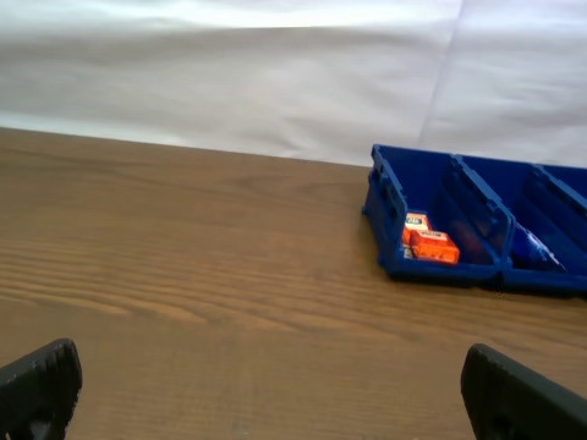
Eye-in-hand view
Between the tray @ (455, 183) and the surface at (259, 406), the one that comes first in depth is the surface at (259, 406).
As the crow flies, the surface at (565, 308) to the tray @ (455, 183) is 6.3 in.
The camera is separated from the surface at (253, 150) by 24.2 in.
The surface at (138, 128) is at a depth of 23.4 in.
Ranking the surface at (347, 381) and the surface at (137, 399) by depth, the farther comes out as the surface at (347, 381).
